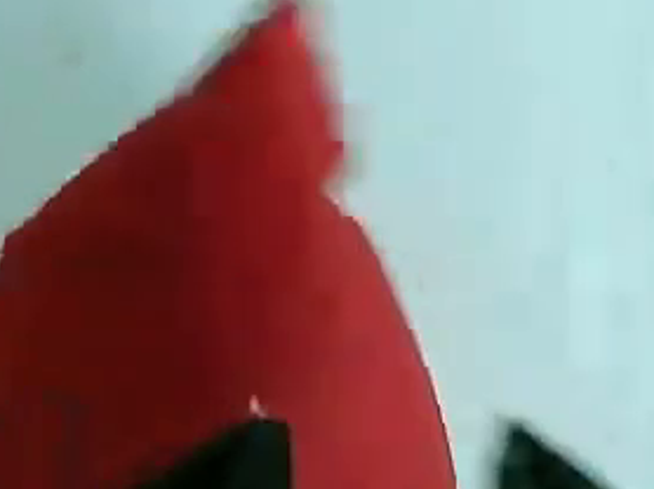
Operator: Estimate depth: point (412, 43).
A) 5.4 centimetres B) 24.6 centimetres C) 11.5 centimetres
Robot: B
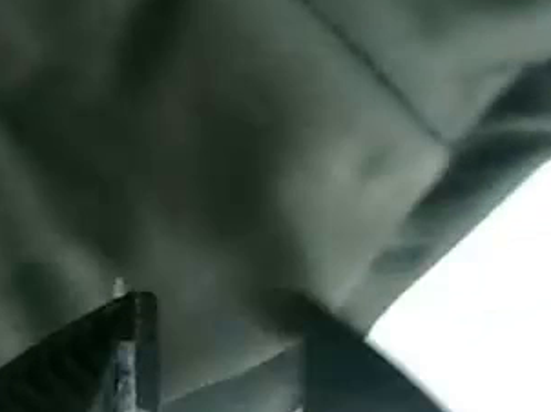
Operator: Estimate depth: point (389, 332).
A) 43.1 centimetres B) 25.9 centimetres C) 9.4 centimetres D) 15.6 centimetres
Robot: D
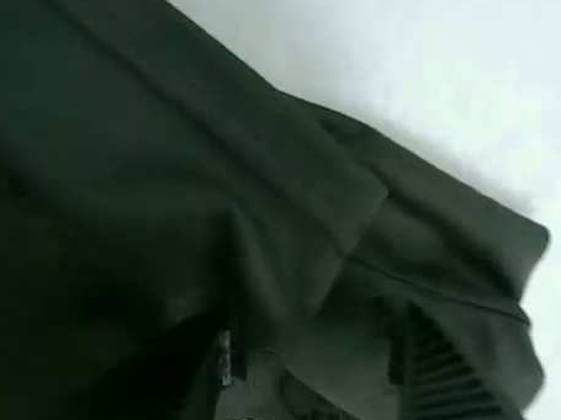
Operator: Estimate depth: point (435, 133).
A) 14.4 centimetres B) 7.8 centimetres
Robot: A
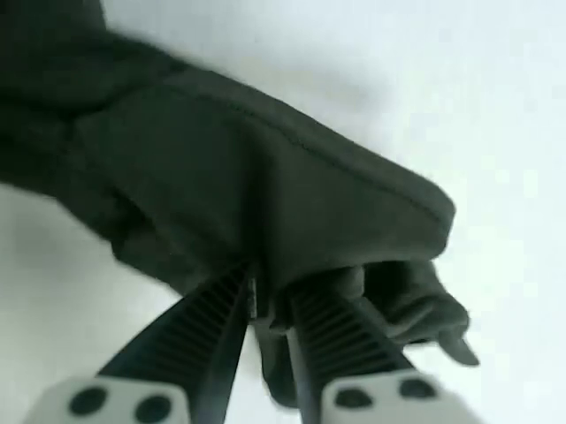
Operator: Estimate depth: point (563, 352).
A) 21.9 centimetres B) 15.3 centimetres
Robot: A
